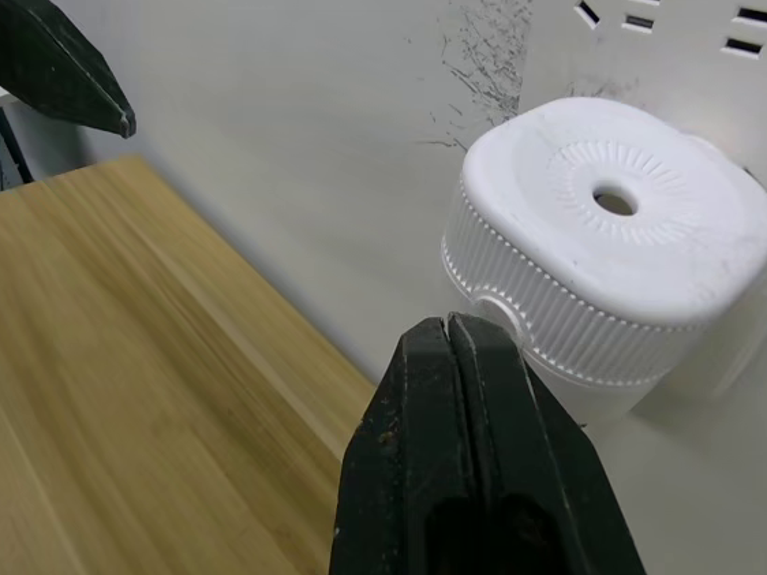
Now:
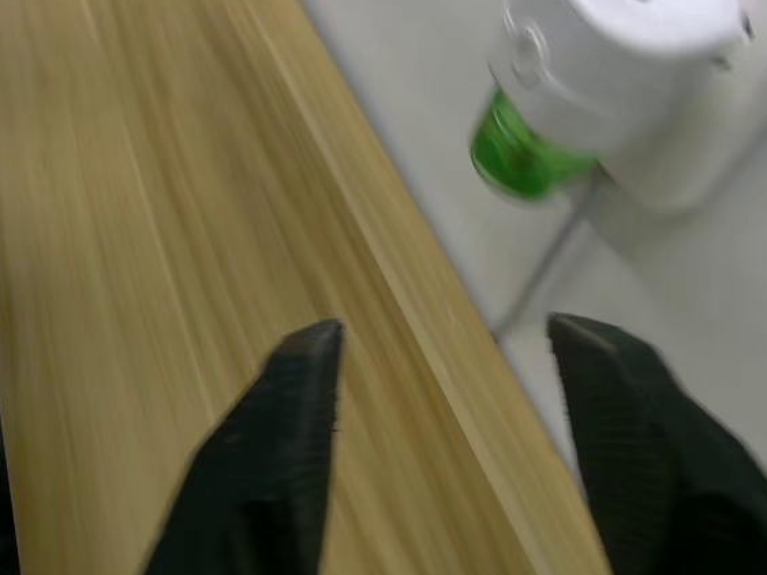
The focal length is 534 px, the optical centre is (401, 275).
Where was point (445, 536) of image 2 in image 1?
out of view
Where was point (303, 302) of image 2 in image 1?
[279, 564]
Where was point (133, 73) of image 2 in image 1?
[9, 339]
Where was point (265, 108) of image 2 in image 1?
[174, 330]
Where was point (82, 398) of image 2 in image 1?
out of view
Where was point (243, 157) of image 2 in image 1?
[162, 399]
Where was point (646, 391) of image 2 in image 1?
on the gripper
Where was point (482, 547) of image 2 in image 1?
out of view
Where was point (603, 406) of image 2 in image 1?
on the gripper
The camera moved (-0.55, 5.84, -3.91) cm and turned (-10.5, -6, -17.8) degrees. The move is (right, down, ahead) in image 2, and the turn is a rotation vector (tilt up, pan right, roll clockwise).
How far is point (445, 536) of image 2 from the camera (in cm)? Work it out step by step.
In image 1: out of view, so can't triangulate
Depth ~ 28.7 cm
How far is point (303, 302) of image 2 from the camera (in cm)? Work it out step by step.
In image 1: (279, 564)
Lens distortion: small
With the camera's turn undone = (279, 564) rotated by (10.5, 6, 17.8) degrees = (282, 407)
Parallax in y = 407 - 302 = 105 px
Pixels from centre = 407 - 275 = 132 px
Depth = (focal length * move down - pixels from centre * move ahead) / parallax = (534 * 5.84 - 132 * (-3.91)) / 105 = (3118.56 - (-516.12)) / 105 = 3634.68 / 105 = 34.6 cm
